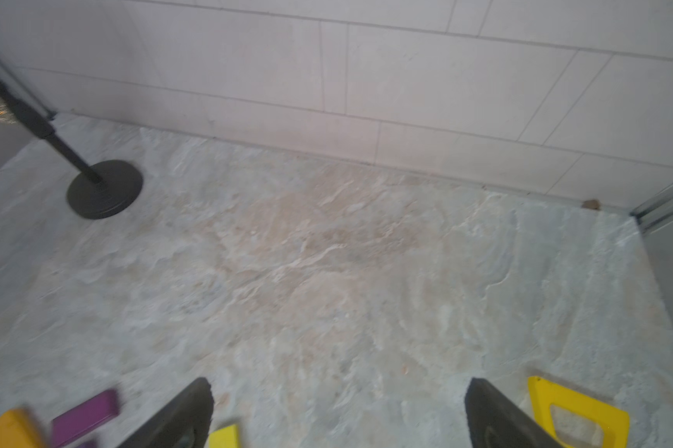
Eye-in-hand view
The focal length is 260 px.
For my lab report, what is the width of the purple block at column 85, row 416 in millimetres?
33 millimetres.
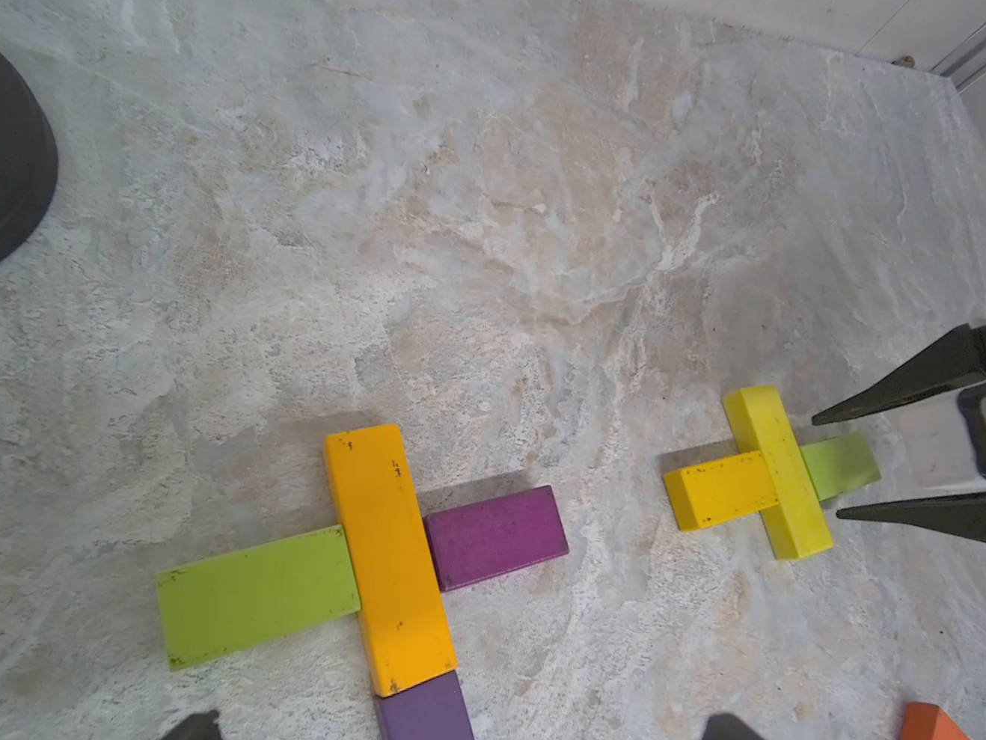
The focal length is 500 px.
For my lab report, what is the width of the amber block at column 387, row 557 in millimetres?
28 millimetres.
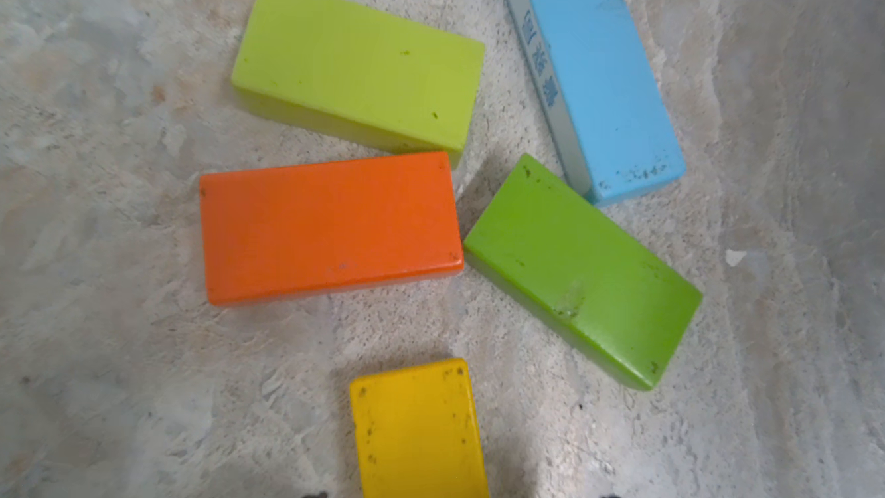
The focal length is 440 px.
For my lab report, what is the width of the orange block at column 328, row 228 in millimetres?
28 millimetres.
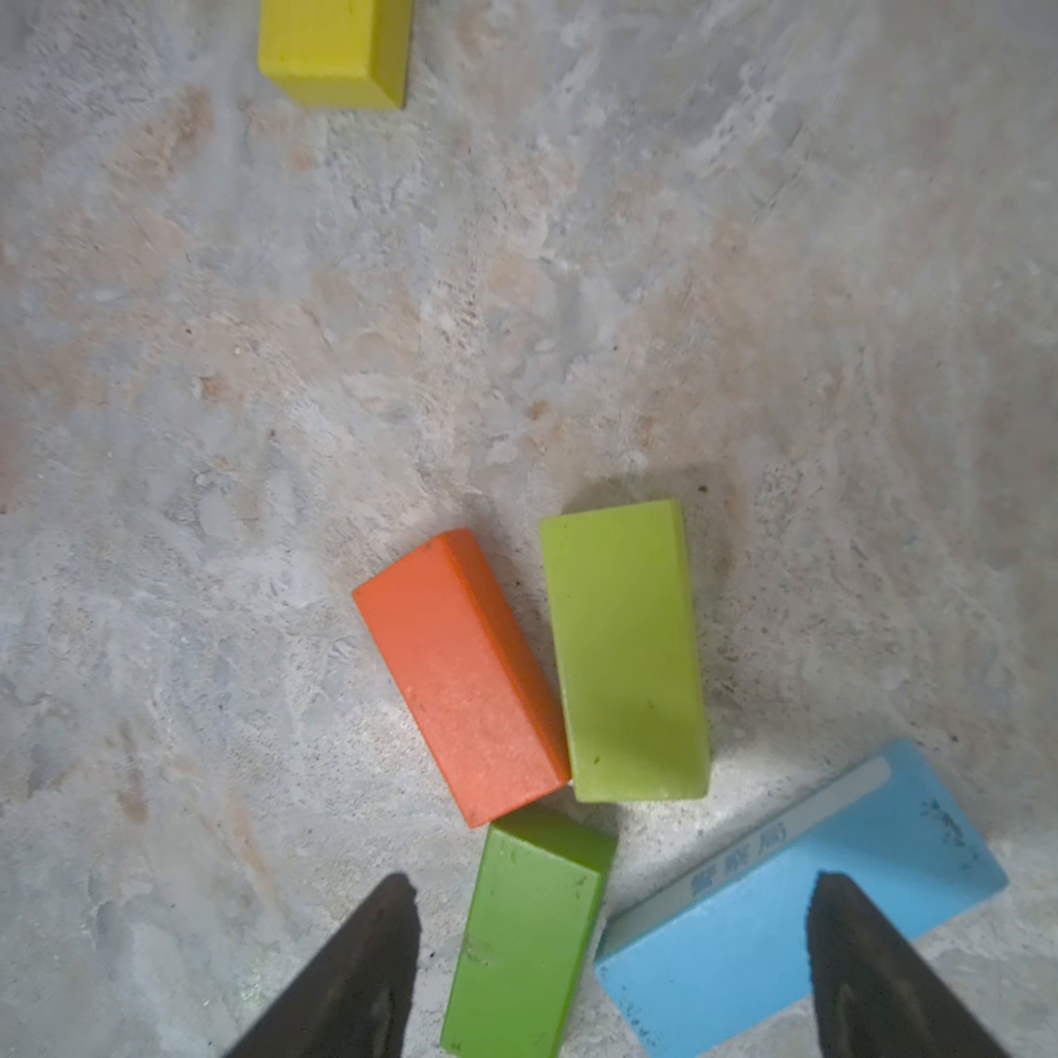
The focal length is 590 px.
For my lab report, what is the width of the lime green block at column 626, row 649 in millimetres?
31 millimetres.
